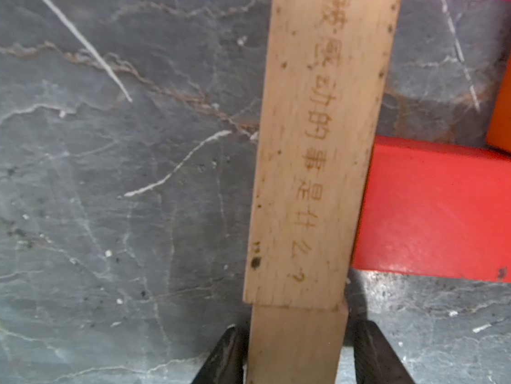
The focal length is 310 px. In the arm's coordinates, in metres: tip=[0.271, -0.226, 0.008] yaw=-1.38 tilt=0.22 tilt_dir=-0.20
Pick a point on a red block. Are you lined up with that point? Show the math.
Red block: at (469, 213)
Where the gripper would land: (300, 346)
Gap right in the image ≈ 0.039 m
Gap up in the image ≈ 0.047 m
Image right, in the arm's axes = (cos(yaw), sin(yaw)) = (cos(-1.38), sin(-1.38)) = (0.190, -0.982)
Image up, in the arm's axes = (-sin(yaw), cos(yaw)) = (0.982, 0.190)
Move = gap right × image right + gap up × image up = 0.039 × (0.190, -0.982) + 0.047 × (0.982, 0.190) = (0.054, -0.029) m
New position = tip + move = (0.271, -0.226) + (0.054, -0.029) = (0.325, -0.255) m
Length of the move = √(0.054² + (-0.029)²) = 0.061 m
Lined up (within 0.02 m)? 0.061 ≥ 0.02, so no
